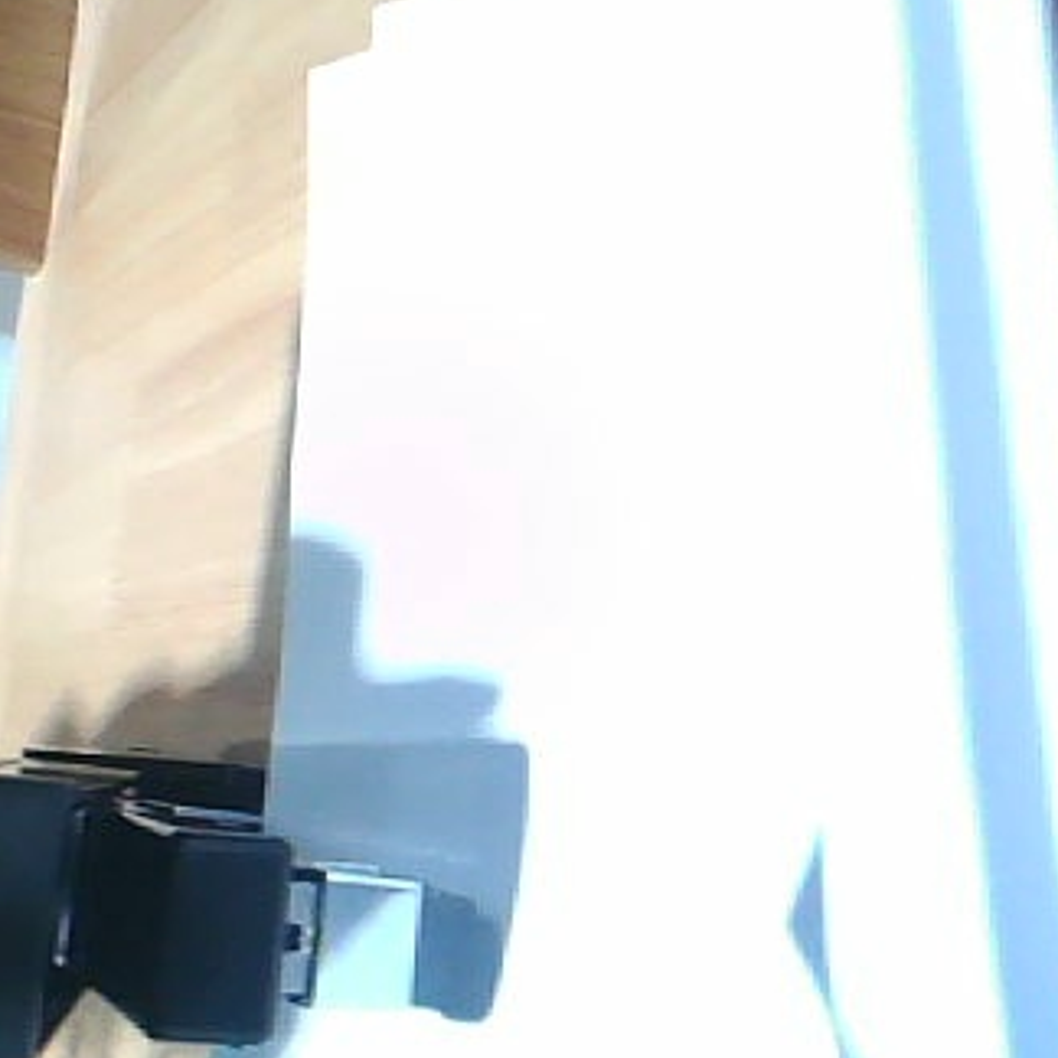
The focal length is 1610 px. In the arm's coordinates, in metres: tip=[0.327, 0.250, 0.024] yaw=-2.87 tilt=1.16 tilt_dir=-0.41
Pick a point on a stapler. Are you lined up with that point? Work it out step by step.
Stapler: at (171, 935)
Where the gripper would land if it went straight down: (972, 942)
Gap right in the picture ≈ -0.053 m
Gap up in the picture ≈ -0.001 m
Picture right, in the arm's axes = (cos(yaw), sin(yaw)) = (cos(-2.87), sin(-2.87)) = (-0.963, -0.268)
Picture up, in the arm's axes = (-sin(yaw), cos(yaw)) = (0.268, -0.963)
Move = gap right · picture right + gap up · picture up = -0.053 · (-0.963, -0.268) + (-0.001) · (0.268, -0.963) = (0.051, 0.015) m
Target = tip + move = (0.327, 0.250) + (0.051, 0.015) = (0.378, 0.265) m
Length of the move = √(0.051² + 0.015²) = 0.053 m
Lined up (within 0.02 m)? 0.053 ≥ 0.02, so no
